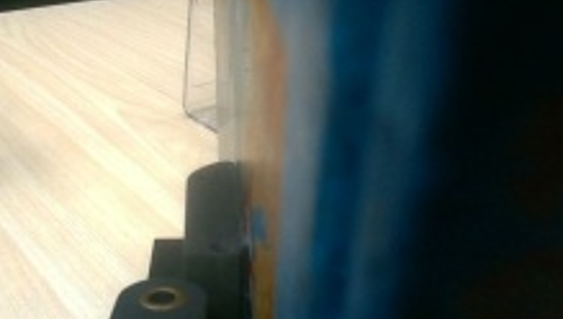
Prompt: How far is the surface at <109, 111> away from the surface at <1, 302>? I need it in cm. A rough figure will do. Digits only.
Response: 21

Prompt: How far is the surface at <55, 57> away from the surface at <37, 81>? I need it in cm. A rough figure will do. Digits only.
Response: 5

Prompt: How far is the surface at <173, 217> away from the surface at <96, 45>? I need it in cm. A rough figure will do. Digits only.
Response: 29

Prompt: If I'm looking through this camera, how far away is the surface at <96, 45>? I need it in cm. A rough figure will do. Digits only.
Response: 54

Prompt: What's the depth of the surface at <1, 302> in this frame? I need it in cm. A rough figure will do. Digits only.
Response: 25

